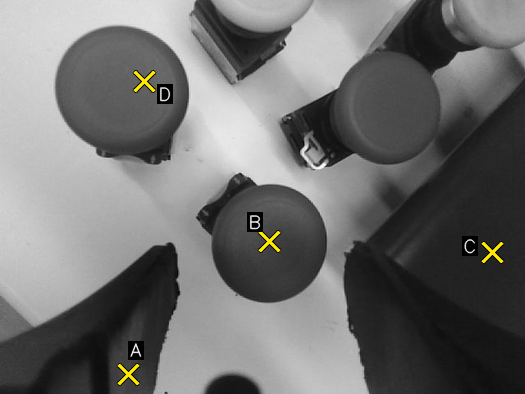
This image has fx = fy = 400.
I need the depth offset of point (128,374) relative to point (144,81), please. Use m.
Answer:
-0.038 m
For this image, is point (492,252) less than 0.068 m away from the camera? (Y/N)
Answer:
N
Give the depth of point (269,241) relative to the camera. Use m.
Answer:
0.129 m
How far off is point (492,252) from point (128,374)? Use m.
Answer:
0.132 m
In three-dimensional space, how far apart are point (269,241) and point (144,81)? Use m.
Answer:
0.063 m
